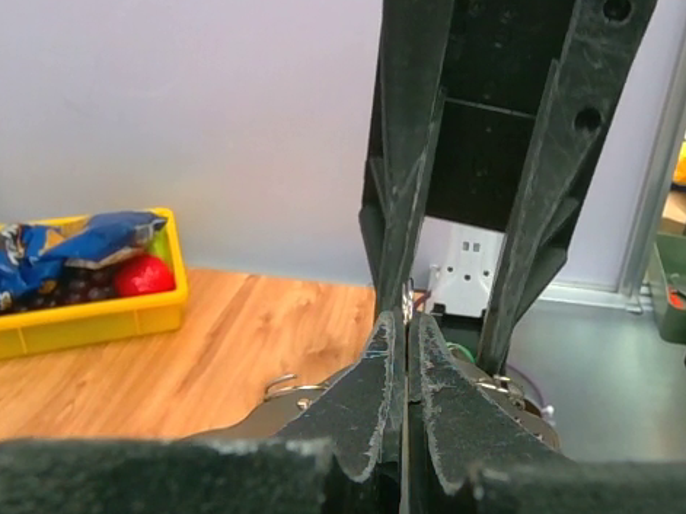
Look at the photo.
Operator: If you measured straight from the spot at pixel (593, 363) to the spot at pixel (242, 374) with a ruler, what would you get? Report lengths in centimeters.
Robot: Straight line: 43.2 cm.
Operator: Where along the depth axis is the spot at pixel (555, 239), counting from the camera? Report lengths in centimeters.
Robot: Maybe 20.8 cm.
Operator: what depth is the spot at pixel (242, 374) at
Report lengths in centimeters.
Robot: About 75.6 cm.
Operator: Give the 3D distance separating the spot at pixel (83, 115) and the spot at pixel (225, 168). Report lengths in centimeters.
Robot: My estimate is 21.5 cm.
Operator: how far away is the spot at pixel (593, 363) from the camera in this shot
Report lengths in centimeters.
Robot: That's 76.8 cm.
Operator: Tell me the distance from the camera to the spot at pixel (83, 115). Report lengths in centimeters.
Robot: Roughly 95.4 cm from the viewpoint.
Operator: Camera-to-spot at pixel (225, 168) range? Report lengths in centimeters.
Robot: I'd say 95.1 cm.
Operator: What distance separates the spot at pixel (561, 191) from the camera? Report lengths in centimeters.
Robot: 17.8 cm from the camera.
